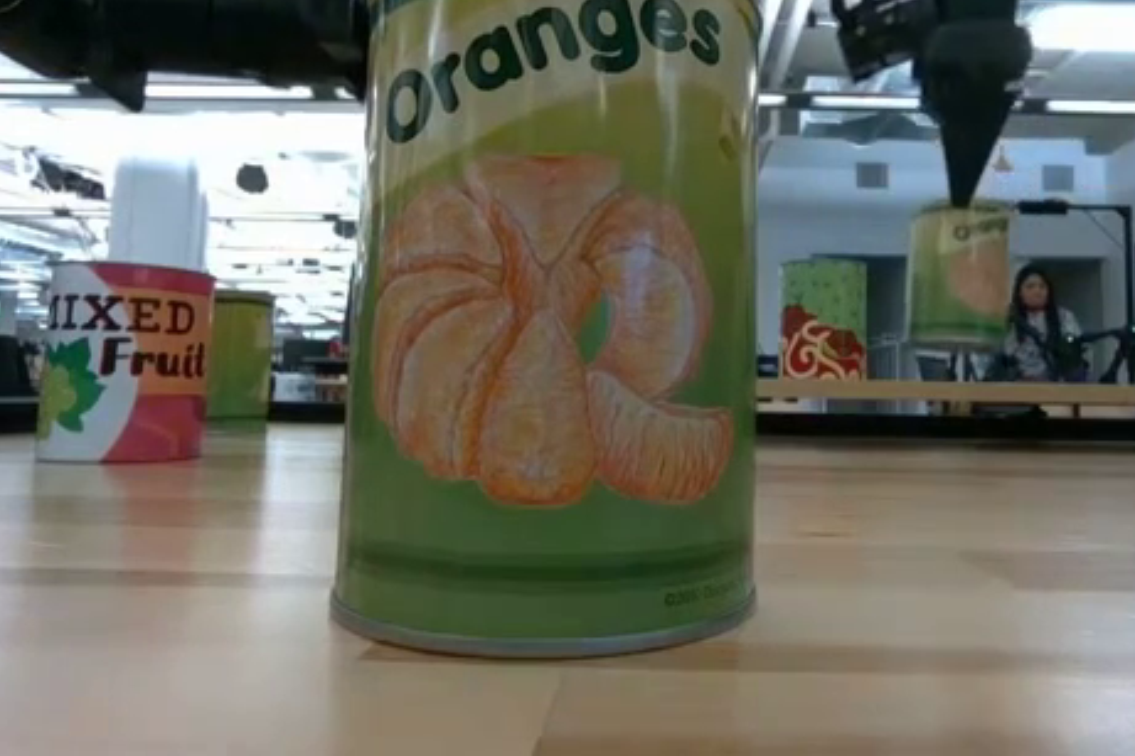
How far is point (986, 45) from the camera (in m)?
0.44
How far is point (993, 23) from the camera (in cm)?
43.7
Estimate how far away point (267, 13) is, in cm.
38.0
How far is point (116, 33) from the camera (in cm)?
37.7
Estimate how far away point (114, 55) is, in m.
0.38
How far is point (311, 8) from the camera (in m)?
0.32
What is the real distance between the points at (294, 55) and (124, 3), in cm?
7.5
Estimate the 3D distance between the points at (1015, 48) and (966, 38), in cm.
2.6
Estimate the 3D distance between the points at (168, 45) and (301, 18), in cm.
10.8
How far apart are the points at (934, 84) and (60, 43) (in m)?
0.50
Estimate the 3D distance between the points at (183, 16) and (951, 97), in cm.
42.1
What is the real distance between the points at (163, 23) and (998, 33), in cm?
42.0
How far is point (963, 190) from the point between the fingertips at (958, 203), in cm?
1.1
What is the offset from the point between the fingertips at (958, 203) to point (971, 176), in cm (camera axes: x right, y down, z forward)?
0.3, -1.6, -1.3
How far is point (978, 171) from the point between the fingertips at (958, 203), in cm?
2.5
